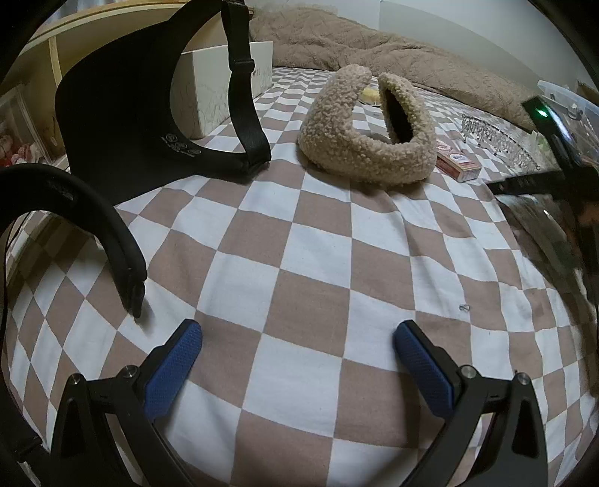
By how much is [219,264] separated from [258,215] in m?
0.041

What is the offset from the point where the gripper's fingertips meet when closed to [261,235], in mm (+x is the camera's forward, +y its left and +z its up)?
(1, 22, 46)

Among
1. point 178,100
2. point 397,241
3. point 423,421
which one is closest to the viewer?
point 423,421

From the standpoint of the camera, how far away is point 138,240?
127 mm

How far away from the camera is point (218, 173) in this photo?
165 mm

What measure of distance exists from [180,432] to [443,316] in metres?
0.141

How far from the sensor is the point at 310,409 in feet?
0.256

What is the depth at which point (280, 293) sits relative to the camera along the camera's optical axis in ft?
0.362

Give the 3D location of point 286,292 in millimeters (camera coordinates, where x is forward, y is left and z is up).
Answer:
(111, 6, -18)

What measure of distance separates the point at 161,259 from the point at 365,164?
14.9cm

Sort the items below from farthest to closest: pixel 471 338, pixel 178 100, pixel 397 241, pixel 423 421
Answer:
1. pixel 178 100
2. pixel 397 241
3. pixel 471 338
4. pixel 423 421

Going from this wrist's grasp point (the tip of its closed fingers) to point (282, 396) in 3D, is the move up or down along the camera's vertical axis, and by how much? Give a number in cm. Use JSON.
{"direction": "down", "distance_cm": 2.4}

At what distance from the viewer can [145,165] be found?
0.508 feet

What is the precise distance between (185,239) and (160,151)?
0.331ft

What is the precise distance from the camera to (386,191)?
162 mm

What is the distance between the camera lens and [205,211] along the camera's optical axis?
0.469 ft

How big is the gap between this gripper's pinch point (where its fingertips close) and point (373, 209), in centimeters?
8.6

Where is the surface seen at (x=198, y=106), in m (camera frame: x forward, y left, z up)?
(0.180, 0.101, 0.150)

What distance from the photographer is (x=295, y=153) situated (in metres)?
0.186

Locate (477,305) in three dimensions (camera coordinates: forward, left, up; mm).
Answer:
(106, -109, -31)

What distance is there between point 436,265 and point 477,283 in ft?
0.112

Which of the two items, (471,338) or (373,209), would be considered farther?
(373,209)

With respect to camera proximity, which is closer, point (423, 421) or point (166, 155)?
point (423, 421)

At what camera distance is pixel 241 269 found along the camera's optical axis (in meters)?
0.118

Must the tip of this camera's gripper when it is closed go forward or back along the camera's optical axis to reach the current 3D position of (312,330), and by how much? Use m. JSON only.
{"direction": "back", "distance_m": 0.031}

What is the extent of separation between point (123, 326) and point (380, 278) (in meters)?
0.144

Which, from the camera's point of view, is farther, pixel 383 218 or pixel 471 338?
pixel 383 218
